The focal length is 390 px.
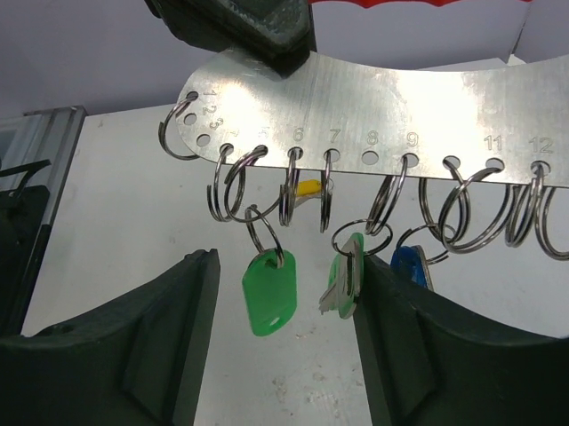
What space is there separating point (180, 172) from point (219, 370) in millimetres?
269

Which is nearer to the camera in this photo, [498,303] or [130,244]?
[498,303]

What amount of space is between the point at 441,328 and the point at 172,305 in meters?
0.061

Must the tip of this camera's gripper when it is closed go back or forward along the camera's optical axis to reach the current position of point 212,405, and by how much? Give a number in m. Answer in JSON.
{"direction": "forward", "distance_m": 0.155}

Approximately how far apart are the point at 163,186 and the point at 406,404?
44.6cm

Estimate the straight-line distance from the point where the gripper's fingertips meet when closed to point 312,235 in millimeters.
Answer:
271

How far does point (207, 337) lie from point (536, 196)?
0.356 ft

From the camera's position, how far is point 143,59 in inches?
22.91

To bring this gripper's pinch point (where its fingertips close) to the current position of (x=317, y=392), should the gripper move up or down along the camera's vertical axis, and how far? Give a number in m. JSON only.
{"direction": "down", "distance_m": 0.126}

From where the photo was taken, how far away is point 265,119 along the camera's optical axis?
0.112 meters

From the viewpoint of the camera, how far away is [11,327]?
1.167 feet

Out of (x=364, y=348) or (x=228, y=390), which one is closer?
(x=364, y=348)

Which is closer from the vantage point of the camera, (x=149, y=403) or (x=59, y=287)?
(x=149, y=403)

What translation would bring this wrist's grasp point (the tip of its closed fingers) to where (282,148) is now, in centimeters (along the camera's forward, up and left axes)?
(-4.1, 3.6, 0.0)

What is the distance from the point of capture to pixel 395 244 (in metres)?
0.403

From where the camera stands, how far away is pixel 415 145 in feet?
0.331

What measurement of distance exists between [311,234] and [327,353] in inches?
5.22

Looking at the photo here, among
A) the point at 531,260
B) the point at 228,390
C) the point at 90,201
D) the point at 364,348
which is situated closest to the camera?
the point at 364,348

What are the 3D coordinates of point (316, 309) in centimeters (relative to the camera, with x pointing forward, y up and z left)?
(35.8, -8.9, -2.9)

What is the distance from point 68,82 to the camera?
1.926 ft

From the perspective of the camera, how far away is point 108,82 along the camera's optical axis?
0.597m

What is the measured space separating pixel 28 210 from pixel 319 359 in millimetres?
377

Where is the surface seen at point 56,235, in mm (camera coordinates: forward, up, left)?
(437, -26, 257)

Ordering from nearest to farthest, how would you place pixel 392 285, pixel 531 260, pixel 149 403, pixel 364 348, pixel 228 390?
pixel 149 403 → pixel 392 285 → pixel 364 348 → pixel 228 390 → pixel 531 260

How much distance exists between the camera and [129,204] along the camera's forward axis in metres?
0.465

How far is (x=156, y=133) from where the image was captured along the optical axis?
563 mm

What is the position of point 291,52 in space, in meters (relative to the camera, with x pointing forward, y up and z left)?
(0.113, 0.047, -0.002)
